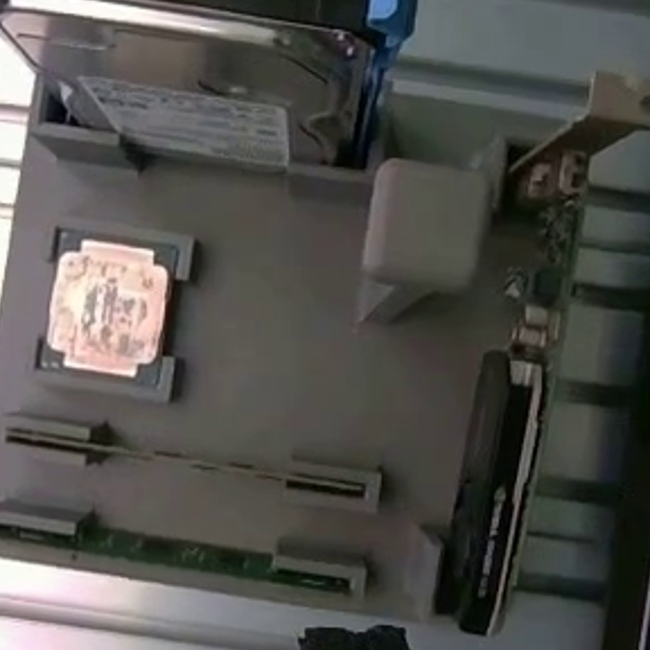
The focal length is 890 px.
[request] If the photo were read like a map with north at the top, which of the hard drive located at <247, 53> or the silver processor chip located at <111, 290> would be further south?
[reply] The silver processor chip.
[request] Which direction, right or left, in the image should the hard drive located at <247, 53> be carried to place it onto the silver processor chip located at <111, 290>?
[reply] Left.
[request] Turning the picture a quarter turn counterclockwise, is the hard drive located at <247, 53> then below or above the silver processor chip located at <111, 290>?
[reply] Above.
